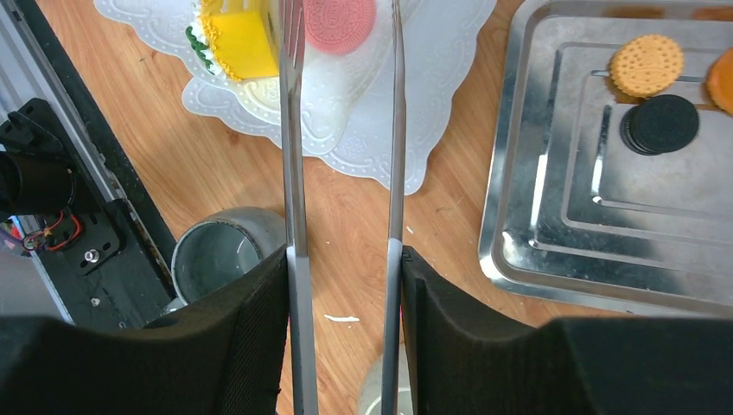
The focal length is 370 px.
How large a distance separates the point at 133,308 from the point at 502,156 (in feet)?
1.32

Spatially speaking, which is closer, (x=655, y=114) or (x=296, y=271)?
(x=296, y=271)

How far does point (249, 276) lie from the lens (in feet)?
0.35

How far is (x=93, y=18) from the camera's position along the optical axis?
1.329 feet

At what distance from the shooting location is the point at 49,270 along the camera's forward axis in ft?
1.36

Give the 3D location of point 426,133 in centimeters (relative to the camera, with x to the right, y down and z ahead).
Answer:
(5.5, -6.2, 32.0)

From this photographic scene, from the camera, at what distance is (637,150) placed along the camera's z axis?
301 millimetres

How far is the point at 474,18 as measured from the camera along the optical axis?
310 mm

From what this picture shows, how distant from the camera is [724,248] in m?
0.29

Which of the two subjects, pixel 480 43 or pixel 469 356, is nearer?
pixel 469 356

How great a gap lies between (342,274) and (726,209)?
0.32 meters

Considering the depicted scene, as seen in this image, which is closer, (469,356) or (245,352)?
(469,356)

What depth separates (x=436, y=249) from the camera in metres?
0.34

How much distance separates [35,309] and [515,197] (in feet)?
1.74

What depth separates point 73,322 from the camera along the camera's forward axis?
41.0 cm

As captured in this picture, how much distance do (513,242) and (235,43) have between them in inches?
10.35

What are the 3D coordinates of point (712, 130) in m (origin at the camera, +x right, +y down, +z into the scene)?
(0.277, -0.059, 0.292)

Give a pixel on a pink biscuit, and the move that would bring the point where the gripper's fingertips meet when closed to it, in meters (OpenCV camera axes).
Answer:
[339, 22], offset (-0.008, -0.123, 0.059)
